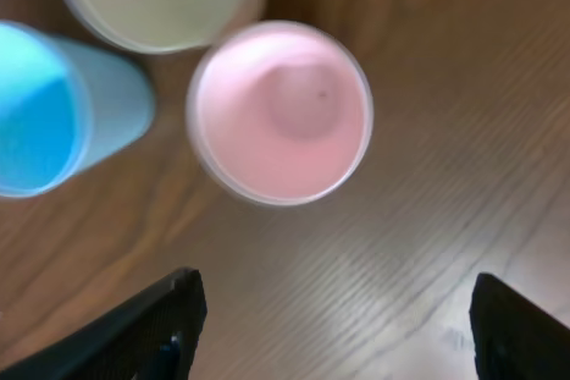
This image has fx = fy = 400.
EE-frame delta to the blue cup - Left: 6.6 inches, up: 0.3 inches, forward: 5.9 inches
